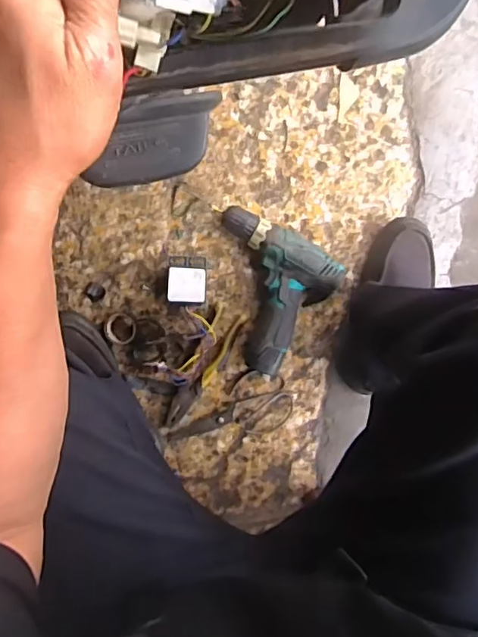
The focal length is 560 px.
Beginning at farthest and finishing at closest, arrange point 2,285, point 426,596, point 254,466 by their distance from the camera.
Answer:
point 254,466 → point 426,596 → point 2,285

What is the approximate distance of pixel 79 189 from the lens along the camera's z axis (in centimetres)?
76.6

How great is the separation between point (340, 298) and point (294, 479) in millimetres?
281

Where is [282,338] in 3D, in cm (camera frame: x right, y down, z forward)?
(5.9, 2.7, 76.5)

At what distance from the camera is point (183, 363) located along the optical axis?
801 millimetres

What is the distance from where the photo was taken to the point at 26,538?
1.075 feet

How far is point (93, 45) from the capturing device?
0.228 meters

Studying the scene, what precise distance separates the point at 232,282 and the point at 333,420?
0.258m

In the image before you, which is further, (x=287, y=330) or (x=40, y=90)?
(x=287, y=330)

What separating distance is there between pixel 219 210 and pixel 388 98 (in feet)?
0.966

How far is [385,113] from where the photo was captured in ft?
2.623

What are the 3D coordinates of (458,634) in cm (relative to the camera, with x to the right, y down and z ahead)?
(16.6, 23.9, 42.5)

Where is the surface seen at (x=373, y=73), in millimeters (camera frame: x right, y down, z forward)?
(192, -351, 792)

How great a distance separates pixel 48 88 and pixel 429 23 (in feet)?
0.755

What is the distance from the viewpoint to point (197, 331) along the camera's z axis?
0.786 meters

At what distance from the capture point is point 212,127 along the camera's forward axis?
2.554ft

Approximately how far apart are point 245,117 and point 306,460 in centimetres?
51.2

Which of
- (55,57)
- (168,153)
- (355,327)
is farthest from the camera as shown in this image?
(355,327)

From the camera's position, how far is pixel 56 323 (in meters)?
0.310

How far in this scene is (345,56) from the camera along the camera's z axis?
32.4cm

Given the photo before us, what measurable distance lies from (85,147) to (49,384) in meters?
0.136

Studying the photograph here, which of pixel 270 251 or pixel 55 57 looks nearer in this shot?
pixel 55 57

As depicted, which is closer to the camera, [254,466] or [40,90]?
[40,90]
